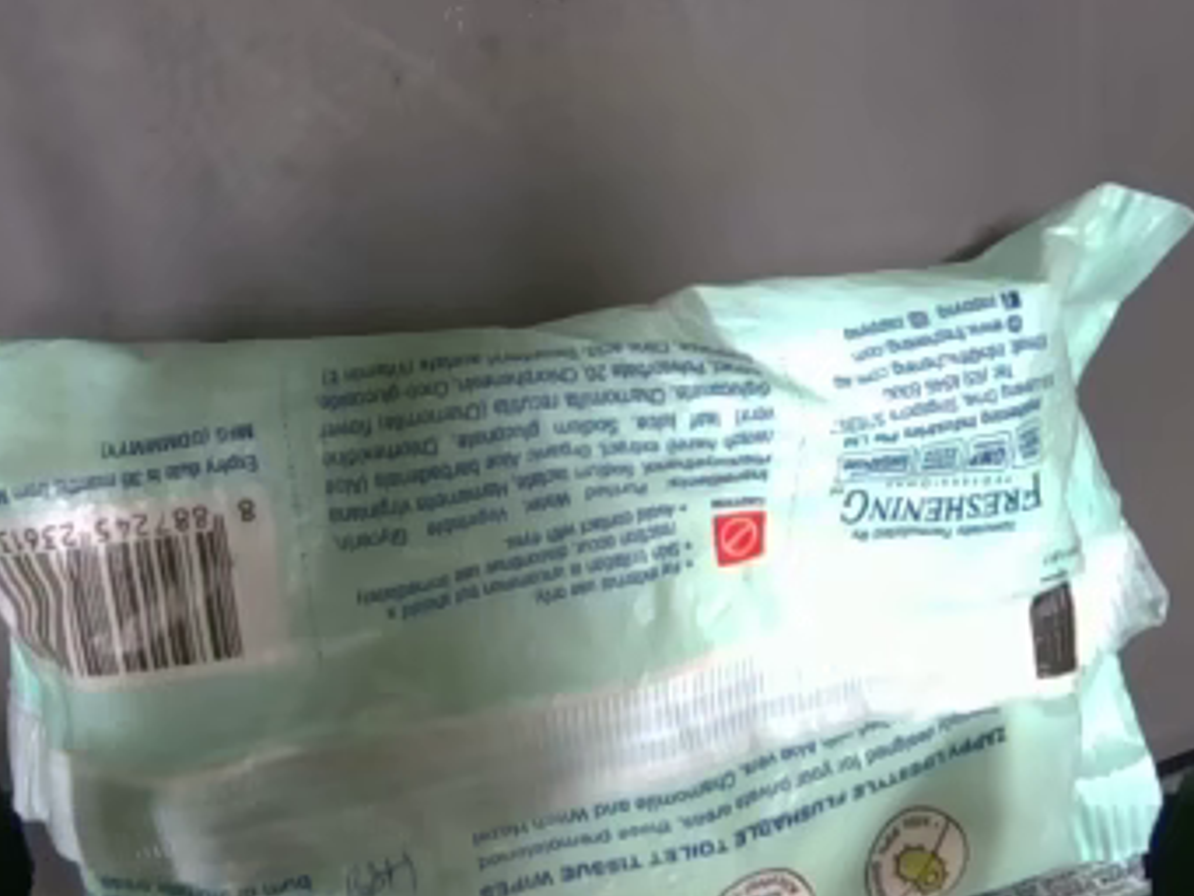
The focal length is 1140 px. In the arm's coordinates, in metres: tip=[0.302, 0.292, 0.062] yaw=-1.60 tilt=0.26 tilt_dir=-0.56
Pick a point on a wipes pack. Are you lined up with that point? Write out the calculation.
Wipes pack: at (565, 670)
Spot straight below the gripper: (567, 767)
Offset right in the picture ≈ 0.000 m
Offset up in the picture ≈ 0.010 m
Picture right, in the arm's axes = (cos(yaw), sin(yaw)) = (cos(-1.60), sin(-1.60)) = (-0.029, -1.000)
Picture up, in the arm's axes = (-sin(yaw), cos(yaw)) = (1.000, -0.029)
Move = offset right * picture right + offset up * picture up = 0.000 * (-0.029, -1.000) + 0.010 * (1.000, -0.029) = (0.010, 0.000) m
Target = tip + move = (0.302, 0.292) + (0.010, 0.000) = (0.312, 0.292) m
Length of the move = sqrt(0.010^2 + 0.000^2) = 0.010 m
Lined up (within 0.02 m)? 0.010 < 0.02, so yes
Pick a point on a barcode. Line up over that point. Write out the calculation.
Barcode: at (120, 603)
Spot straight below the gripper: (567, 767)
Offset right in the picture ≈ -0.039 m
Offset up in the picture ≈ 0.019 m
Picture right, in the arm's axes = (cos(yaw), sin(yaw)) = (cos(-1.60), sin(-1.60)) = (-0.029, -1.000)
Picture up, in the arm's axes = (-sin(yaw), cos(yaw)) = (1.000, -0.029)
Move = offset right * picture right + offset up * picture up = -0.039 * (-0.029, -1.000) + 0.019 * (1.000, -0.029) = (0.020, 0.038) m
Target = tip + move = (0.302, 0.292) + (0.020, 0.038) = (0.322, 0.330) m
Length of the move = sqrt(0.020^2 + 0.038^2) = 0.043 m
Lined up before the move (within 0.02 m)? 0.043 >= 0.02, so no
